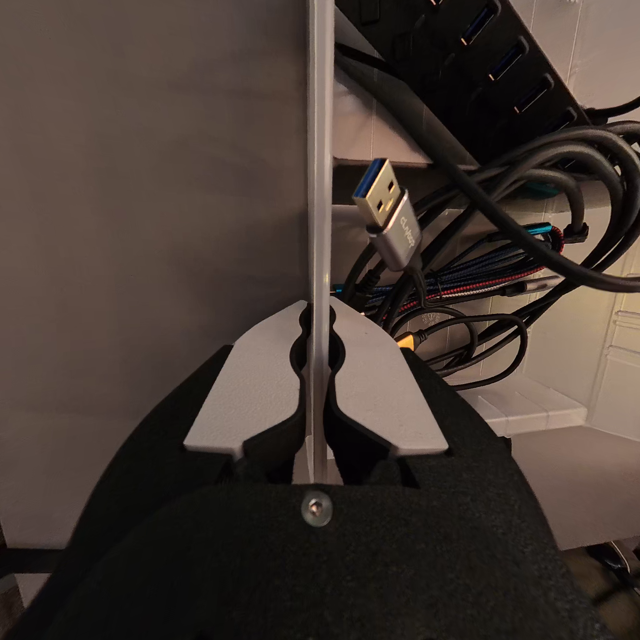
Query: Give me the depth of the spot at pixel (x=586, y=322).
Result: 0.189 m
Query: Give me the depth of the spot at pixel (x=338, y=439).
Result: 0.072 m
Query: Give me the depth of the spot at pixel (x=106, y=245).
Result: 0.157 m
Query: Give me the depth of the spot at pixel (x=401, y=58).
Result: 0.140 m
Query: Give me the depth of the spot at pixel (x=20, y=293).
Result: 0.154 m
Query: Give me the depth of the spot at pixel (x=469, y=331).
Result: 0.207 m
